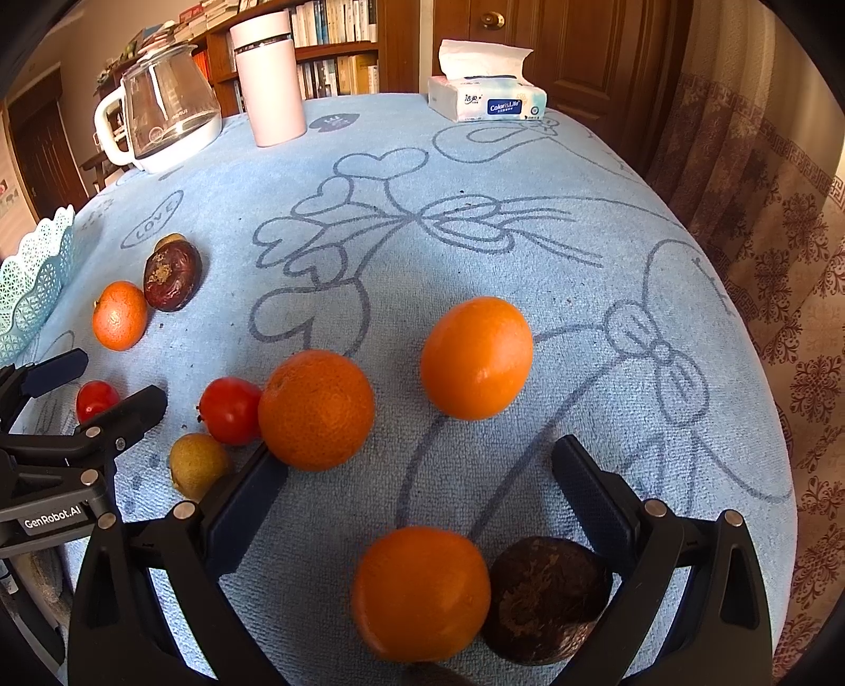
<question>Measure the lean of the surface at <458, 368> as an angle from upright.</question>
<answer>50 deg</answer>
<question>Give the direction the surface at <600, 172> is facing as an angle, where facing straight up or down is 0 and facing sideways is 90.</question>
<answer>0 deg</answer>
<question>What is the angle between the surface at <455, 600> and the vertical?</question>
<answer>81 deg</answer>
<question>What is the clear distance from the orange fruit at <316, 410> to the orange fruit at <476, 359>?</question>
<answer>1.7 centimetres</answer>
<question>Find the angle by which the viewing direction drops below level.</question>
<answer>56 deg</answer>
